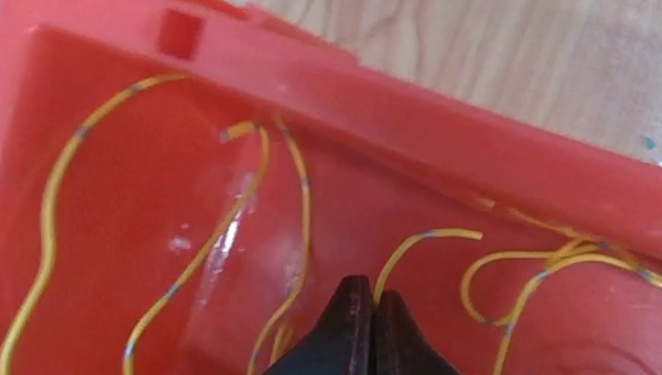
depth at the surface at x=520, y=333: 15 cm
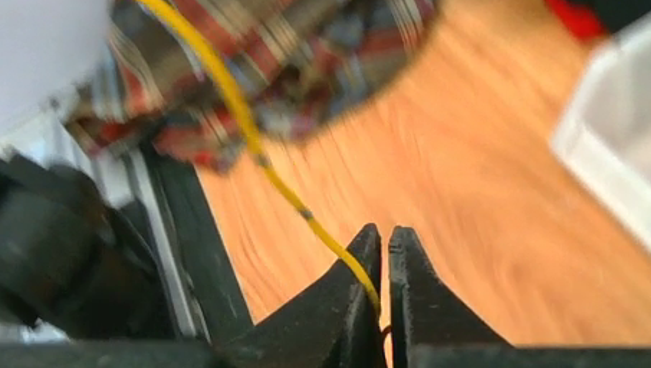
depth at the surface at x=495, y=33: 49 cm
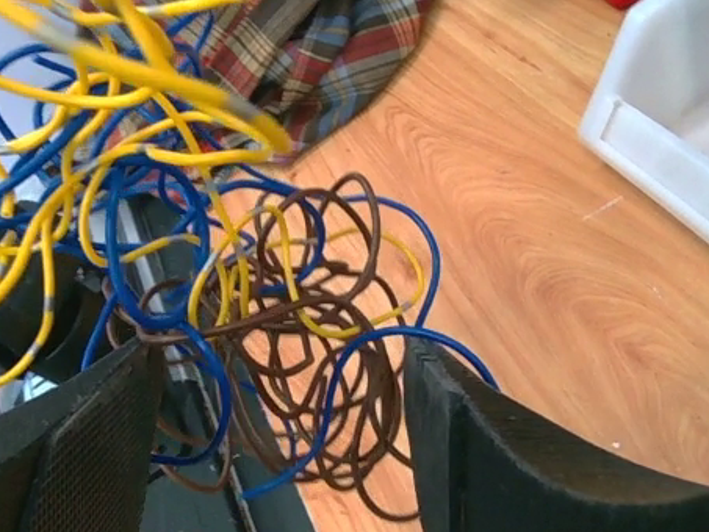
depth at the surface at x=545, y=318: 34 cm
